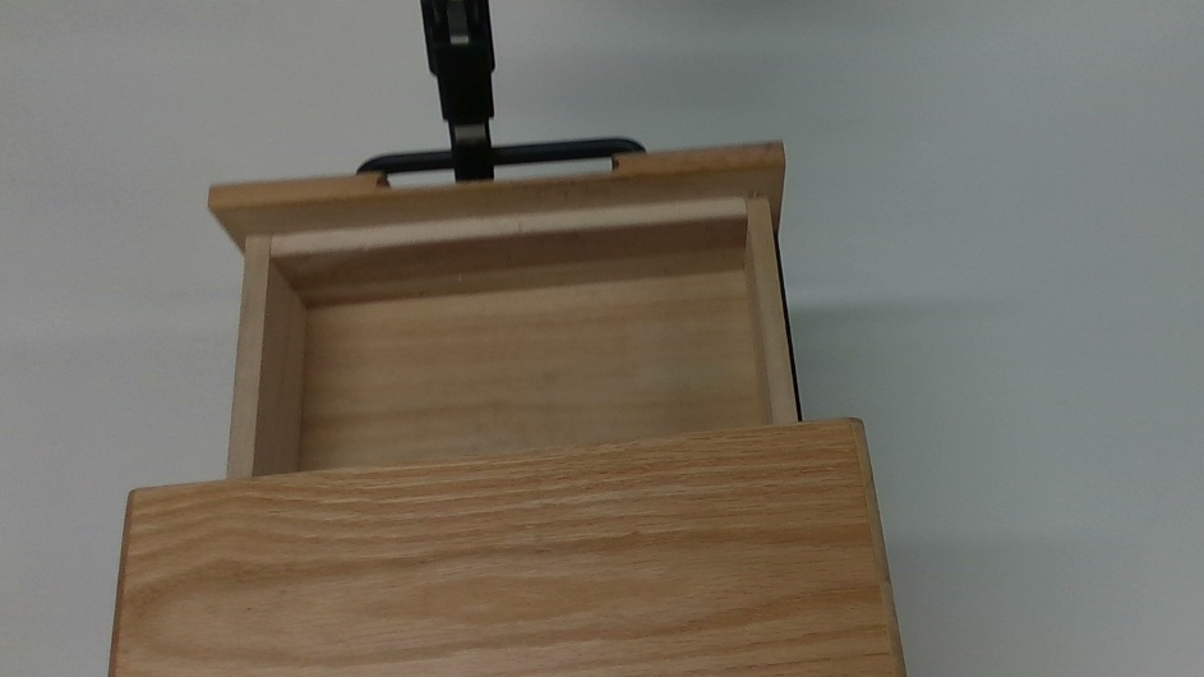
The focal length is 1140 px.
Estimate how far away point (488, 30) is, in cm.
60.5
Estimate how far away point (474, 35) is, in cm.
56.4
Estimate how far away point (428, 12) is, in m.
0.594
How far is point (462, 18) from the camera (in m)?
0.570
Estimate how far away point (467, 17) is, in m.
0.581
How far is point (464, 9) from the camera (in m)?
0.573
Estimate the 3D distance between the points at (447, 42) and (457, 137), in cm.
7.6
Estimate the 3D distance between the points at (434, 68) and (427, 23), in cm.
2.4
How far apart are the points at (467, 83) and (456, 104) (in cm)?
2.2
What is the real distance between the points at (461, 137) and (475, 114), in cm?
2.4
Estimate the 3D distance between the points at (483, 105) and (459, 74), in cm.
2.5
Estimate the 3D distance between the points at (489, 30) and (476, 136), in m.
0.059
